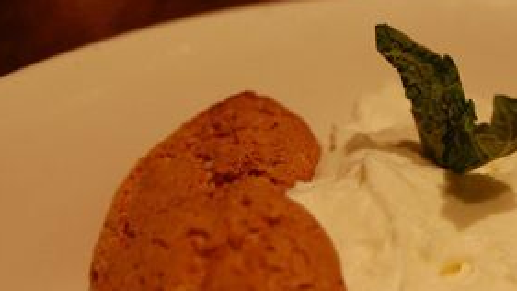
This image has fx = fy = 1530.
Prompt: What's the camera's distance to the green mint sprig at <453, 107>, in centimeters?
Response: 25 centimeters

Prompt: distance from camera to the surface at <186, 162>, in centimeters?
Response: 26 centimeters

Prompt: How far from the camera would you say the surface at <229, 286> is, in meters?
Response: 0.21 meters

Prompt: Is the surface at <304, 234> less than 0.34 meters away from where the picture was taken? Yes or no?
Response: Yes

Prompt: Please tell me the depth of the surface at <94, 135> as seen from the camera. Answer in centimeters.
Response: 28 centimeters

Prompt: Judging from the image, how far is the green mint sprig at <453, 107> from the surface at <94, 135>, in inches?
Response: 3 inches

